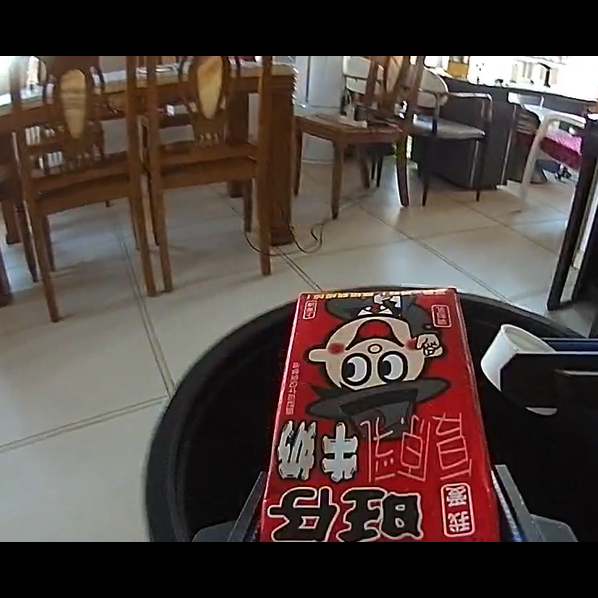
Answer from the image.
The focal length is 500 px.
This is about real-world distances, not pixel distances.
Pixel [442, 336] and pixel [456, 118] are 2.9 m apart.
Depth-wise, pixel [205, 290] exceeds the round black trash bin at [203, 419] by 1.6 m.
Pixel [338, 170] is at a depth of 2.4 m.
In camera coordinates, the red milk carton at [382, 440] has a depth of 0.1 m.
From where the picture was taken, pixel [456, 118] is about 2.7 m away.
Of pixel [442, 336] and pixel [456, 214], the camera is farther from pixel [456, 214].
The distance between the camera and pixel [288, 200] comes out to 2.1 m.
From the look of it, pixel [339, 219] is 2.5 m from the camera.
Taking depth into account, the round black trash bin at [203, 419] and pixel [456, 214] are 2.6 m apart.
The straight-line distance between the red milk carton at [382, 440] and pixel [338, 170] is 2.4 m.
